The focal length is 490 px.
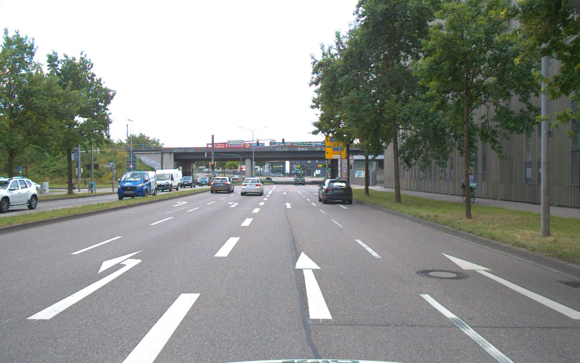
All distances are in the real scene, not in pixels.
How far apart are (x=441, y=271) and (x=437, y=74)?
31.8 feet

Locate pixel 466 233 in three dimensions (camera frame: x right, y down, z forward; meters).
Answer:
(4.60, 1.39, 13.04)

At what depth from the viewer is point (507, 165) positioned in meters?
28.3

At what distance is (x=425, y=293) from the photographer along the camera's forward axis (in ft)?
21.4

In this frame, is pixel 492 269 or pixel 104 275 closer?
pixel 104 275

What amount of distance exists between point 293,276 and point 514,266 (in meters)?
4.11

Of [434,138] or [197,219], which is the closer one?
[197,219]

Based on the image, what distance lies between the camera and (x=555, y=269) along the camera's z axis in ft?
28.2

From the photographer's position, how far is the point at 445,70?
1587 centimetres

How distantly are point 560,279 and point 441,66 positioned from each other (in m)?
9.62

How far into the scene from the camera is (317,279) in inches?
291

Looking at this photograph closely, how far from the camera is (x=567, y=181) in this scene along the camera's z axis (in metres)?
22.5

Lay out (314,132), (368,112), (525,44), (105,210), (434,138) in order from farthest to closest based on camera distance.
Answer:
(314,132) > (368,112) > (434,138) > (105,210) > (525,44)

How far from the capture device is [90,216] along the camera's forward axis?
59.3 feet

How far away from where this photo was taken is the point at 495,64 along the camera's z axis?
15897 mm

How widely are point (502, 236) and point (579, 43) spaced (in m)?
4.51

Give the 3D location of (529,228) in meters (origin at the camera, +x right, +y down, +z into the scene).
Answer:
(6.39, 1.29, 13.28)

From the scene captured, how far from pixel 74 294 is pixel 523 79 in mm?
14128

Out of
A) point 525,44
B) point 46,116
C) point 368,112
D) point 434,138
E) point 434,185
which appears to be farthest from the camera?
point 434,185

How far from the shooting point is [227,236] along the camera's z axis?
1265 centimetres

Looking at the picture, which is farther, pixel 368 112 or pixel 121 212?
pixel 368 112

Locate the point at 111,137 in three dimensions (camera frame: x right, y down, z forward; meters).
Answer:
(-17.54, -3.74, 46.62)

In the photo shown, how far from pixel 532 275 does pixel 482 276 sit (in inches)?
35.6
